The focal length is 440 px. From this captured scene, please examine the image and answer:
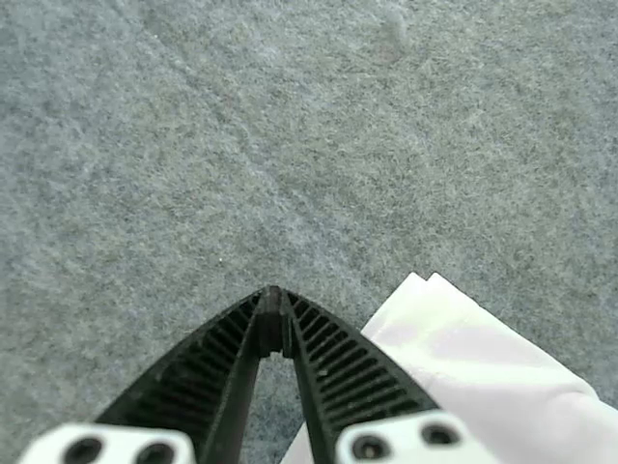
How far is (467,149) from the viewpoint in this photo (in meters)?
0.179

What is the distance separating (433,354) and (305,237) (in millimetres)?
61

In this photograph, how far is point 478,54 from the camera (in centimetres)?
19.0

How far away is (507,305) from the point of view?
0.540ft

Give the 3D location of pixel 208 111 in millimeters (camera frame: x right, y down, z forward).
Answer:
(-35, -45, 169)

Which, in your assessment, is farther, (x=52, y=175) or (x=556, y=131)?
(x=556, y=131)

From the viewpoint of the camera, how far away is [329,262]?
16.1 cm

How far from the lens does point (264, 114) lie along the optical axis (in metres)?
0.172

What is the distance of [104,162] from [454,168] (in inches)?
5.25

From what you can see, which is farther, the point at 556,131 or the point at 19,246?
the point at 556,131

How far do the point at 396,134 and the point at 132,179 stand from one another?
10.3 centimetres

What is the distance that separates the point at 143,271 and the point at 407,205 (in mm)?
100

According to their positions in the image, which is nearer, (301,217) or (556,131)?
(301,217)

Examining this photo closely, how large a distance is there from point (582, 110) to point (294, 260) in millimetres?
141

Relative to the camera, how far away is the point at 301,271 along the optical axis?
15.9cm

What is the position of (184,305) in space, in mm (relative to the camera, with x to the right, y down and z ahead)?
(-39, 27, 152)

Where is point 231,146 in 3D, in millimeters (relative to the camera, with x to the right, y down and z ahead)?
(-26, -31, 167)

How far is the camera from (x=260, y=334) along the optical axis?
0.118 metres

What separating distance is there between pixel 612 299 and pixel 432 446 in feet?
0.457

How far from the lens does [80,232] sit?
0.153 m

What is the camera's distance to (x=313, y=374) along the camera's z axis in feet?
0.307
